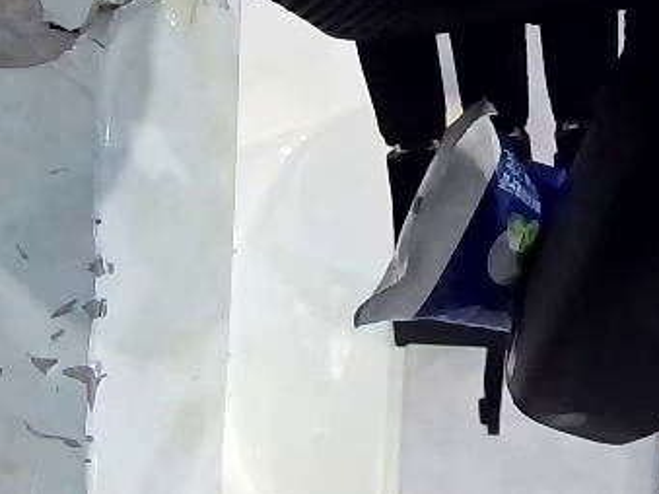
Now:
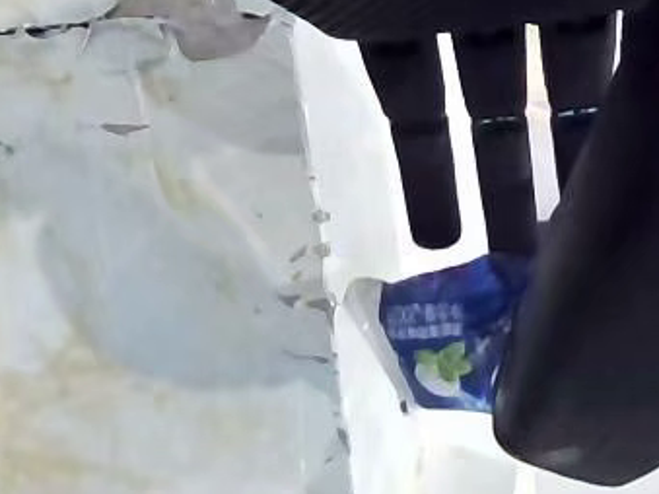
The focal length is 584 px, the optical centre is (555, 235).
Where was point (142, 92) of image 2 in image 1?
out of view
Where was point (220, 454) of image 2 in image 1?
out of view
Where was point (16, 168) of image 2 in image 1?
out of view
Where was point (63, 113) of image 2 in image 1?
out of view
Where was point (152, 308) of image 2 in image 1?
out of view
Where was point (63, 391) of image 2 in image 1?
out of view
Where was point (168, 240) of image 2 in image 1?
out of view
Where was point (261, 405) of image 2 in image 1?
out of view
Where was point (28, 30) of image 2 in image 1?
out of view
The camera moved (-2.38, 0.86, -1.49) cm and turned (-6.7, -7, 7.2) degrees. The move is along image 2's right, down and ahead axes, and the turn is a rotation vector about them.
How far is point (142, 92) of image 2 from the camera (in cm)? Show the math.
Match in image 1: out of view, so can't triangulate
Depth ≈ 16.9 cm
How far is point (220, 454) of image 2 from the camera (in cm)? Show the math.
Match in image 1: out of view, so can't triangulate
Depth ≈ 17.7 cm
